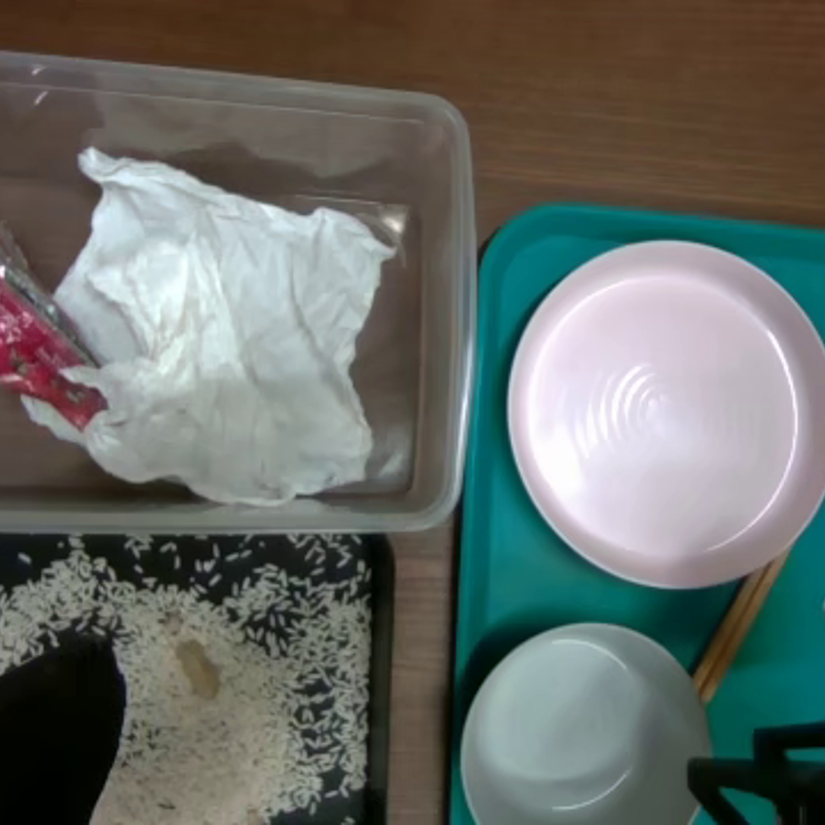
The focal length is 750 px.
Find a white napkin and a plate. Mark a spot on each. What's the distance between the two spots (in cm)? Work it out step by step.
White napkin: pixel (216, 289), depth ~ 37.3 cm
Plate: pixel (674, 413), depth ~ 41.8 cm
Difference across the image ~ 24.9 cm
Depth difference = 41.8 - 37.3 = 4.5 cm
Straight-line distance = sqrt(difference across the image**2 + depth difference**2) = sqrt(24.9**2 + 4.5**2) = 25.3 cm
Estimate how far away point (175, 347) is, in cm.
36.4
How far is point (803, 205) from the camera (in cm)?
45.2
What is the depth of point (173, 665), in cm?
36.6
